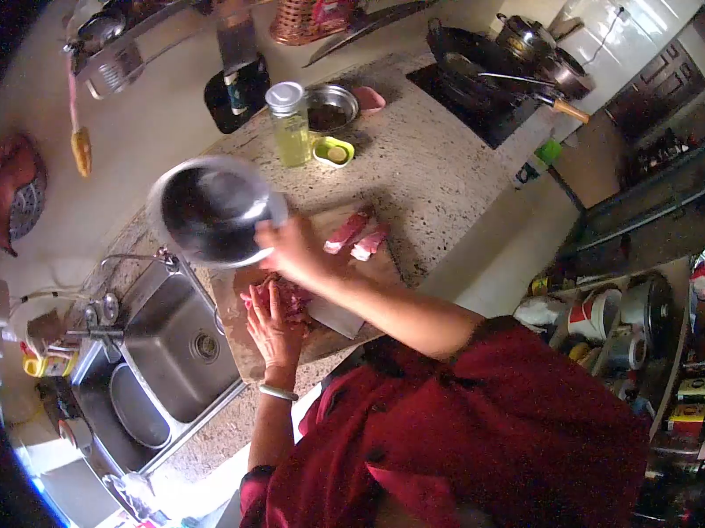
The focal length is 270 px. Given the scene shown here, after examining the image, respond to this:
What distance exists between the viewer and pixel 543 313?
0.986m

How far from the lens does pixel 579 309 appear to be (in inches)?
30.55

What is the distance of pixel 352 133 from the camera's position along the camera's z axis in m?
0.648

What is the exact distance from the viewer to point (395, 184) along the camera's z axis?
0.630m

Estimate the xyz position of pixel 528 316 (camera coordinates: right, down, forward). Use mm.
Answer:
(825, 262, 1070)

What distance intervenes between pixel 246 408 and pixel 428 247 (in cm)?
55.3

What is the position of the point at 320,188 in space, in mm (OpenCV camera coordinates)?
(-76, -175, 617)

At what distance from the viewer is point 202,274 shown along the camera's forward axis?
1.807 ft

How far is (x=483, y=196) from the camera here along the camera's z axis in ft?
2.108

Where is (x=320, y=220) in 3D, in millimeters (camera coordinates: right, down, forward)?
(-66, -88, 553)

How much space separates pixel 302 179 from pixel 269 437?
0.541 m

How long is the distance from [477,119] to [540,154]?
96.6 centimetres

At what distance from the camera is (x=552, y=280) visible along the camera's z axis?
3.626 feet

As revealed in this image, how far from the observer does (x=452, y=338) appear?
29.6 cm

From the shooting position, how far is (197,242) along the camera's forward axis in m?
0.306
